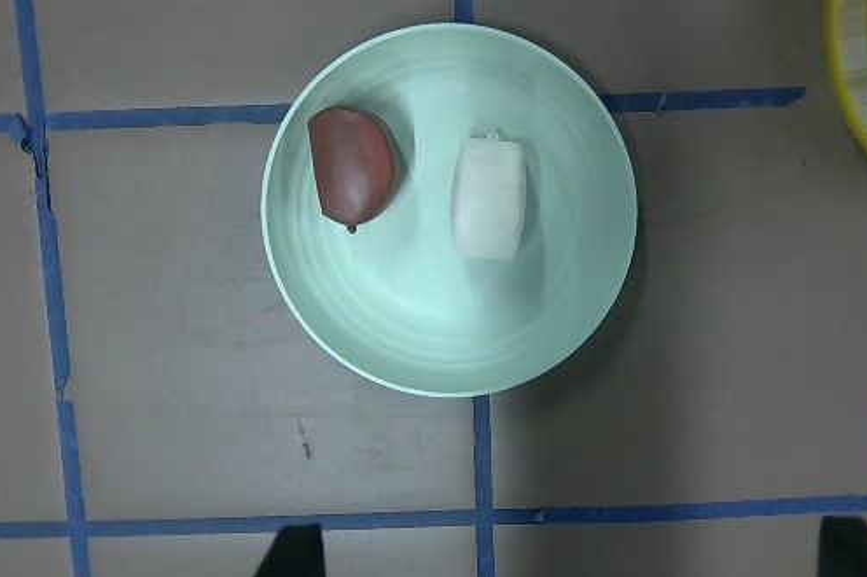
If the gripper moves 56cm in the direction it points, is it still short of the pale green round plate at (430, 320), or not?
no
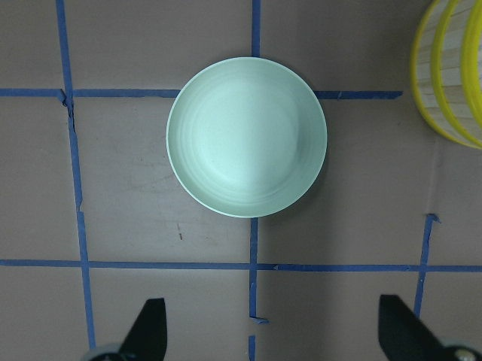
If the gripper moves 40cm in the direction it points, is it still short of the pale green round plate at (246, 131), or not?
no
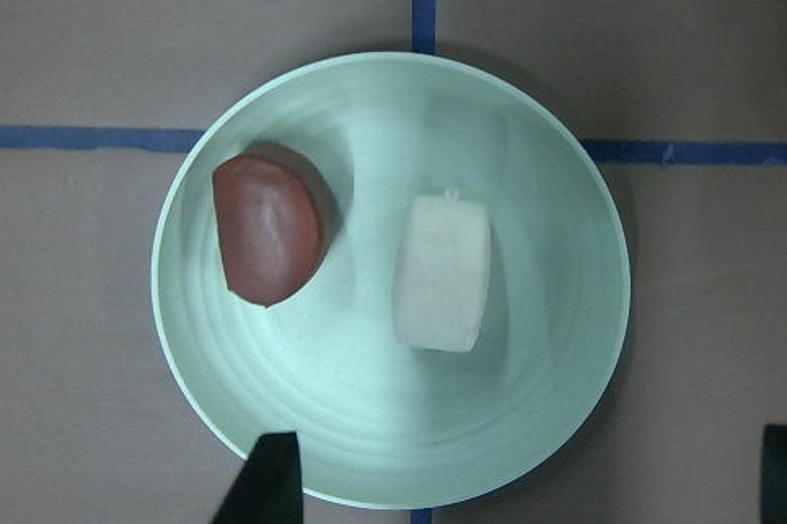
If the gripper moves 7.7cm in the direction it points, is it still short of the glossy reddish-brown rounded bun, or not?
yes
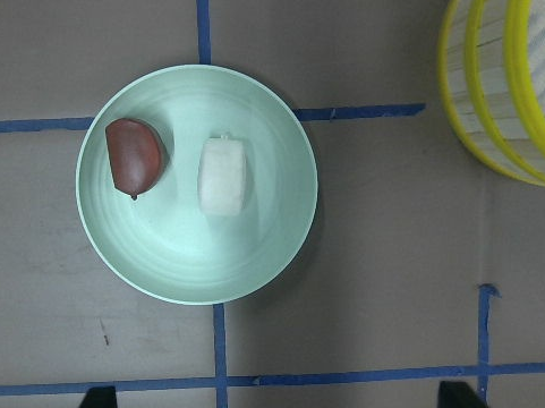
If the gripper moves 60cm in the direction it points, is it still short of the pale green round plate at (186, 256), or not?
no
